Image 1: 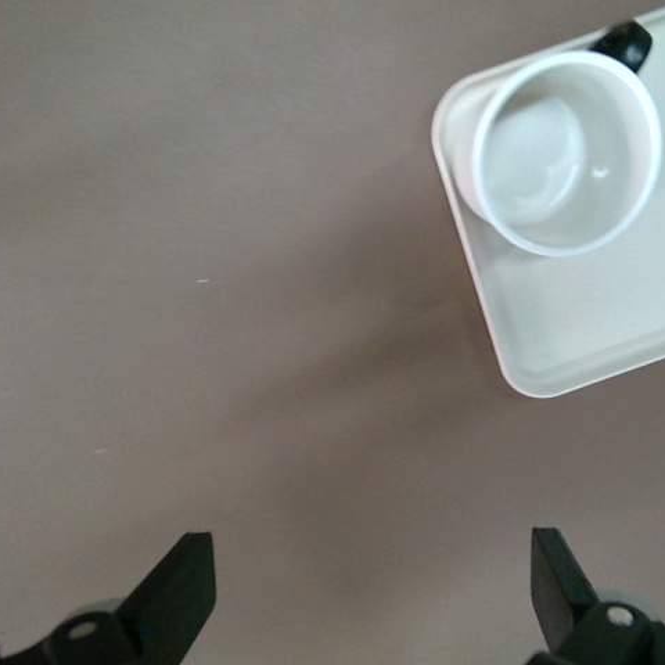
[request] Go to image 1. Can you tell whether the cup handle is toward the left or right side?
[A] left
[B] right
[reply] B
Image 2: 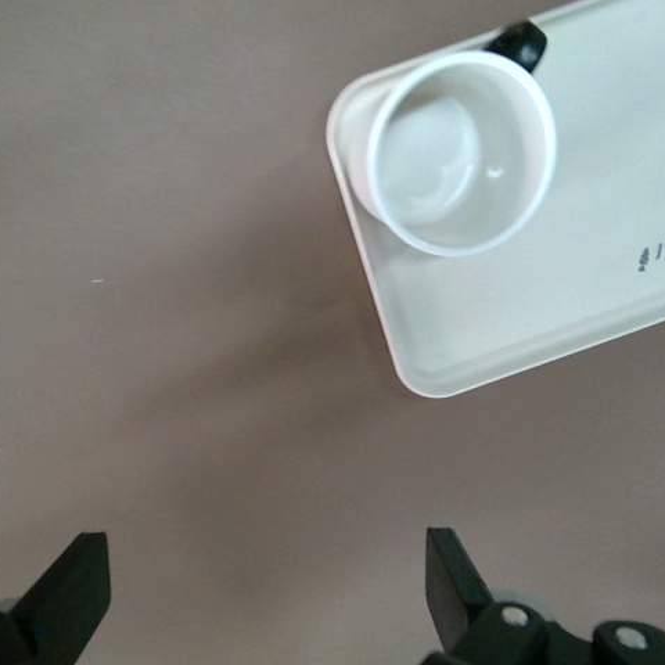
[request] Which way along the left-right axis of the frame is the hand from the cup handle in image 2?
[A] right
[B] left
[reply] B
